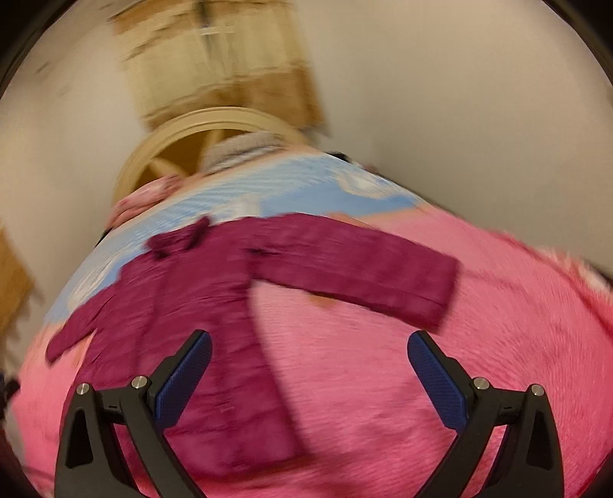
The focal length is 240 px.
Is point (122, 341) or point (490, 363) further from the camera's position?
point (122, 341)

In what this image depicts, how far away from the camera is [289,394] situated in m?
0.20

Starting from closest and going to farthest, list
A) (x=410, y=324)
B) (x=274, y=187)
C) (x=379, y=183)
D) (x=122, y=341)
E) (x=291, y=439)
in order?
(x=291, y=439), (x=410, y=324), (x=122, y=341), (x=379, y=183), (x=274, y=187)

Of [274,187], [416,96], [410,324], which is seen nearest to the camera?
[410,324]

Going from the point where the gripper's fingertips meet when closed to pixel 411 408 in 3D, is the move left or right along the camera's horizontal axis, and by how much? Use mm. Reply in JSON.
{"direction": "right", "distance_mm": 87}

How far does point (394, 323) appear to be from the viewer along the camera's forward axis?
0.790 feet

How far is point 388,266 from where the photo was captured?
0.29 m

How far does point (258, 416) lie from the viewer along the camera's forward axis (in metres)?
0.17

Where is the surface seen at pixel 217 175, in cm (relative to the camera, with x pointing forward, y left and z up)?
(131.2, 57.0, 54.1)

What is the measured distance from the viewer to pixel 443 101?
0.91 meters

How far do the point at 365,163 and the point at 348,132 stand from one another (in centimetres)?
33.7

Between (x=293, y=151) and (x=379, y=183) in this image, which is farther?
(x=293, y=151)

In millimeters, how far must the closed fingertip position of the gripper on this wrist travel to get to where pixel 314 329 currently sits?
137

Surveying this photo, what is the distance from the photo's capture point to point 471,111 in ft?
2.53

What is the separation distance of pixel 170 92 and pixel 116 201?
1.06 meters

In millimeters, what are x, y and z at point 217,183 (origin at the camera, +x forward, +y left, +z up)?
(1123, 488, 417)

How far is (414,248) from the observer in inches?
11.62

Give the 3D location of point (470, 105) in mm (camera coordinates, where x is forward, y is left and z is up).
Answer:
(757, -798, 776)

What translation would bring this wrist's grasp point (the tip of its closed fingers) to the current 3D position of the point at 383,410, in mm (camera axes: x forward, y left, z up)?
(39, -63, -92)

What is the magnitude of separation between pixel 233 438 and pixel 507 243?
46.2 centimetres

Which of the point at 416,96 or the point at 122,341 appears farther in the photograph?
the point at 416,96

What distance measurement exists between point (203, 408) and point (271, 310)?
0.15 m

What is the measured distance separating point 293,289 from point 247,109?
177.1cm

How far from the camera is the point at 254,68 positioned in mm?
1343

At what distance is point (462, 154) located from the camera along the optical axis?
39.38 inches

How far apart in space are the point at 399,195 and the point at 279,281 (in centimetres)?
37.6

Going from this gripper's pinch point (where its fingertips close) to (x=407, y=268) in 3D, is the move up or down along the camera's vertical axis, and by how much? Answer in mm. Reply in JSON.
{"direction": "up", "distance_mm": 30}
